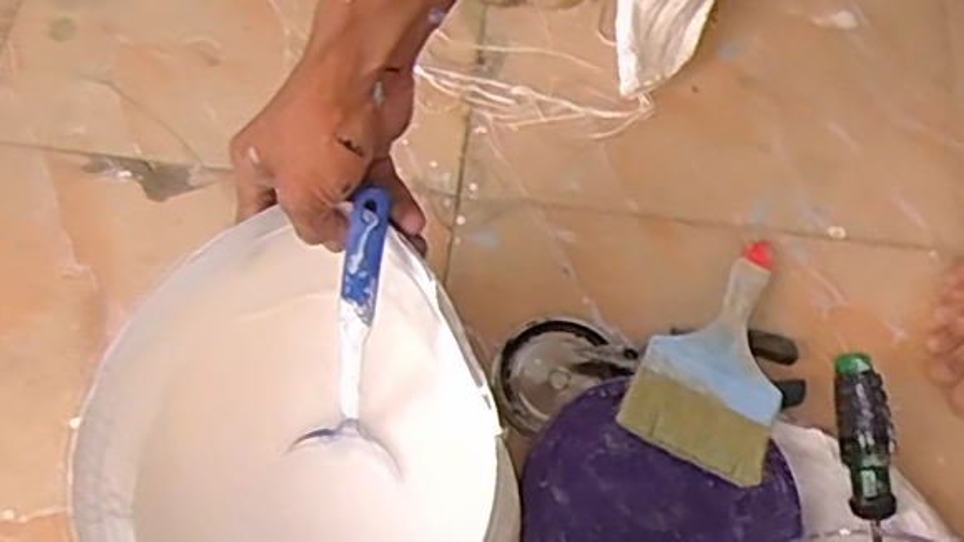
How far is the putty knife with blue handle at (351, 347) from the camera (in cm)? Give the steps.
Opposite edges: (382, 187), (321, 444)
Physical size across the view: about 15.4 cm
Size in the image = sqrt((382 - 321)^2 + (444 - 187)^2) = 264 px
Focal length: about 960 px
Distance = focal length * physical size / size in the image = 960 * 15.4 / 264 = 56.0 cm
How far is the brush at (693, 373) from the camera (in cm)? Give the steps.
Opposite edges: (747, 245), (747, 487)
Physical size across the view: about 16.8 cm
Size in the image = 487 - 245 = 242 px
Distance = focal length * physical size / size in the image = 960 * 16.8 / 242 = 66.6 cm
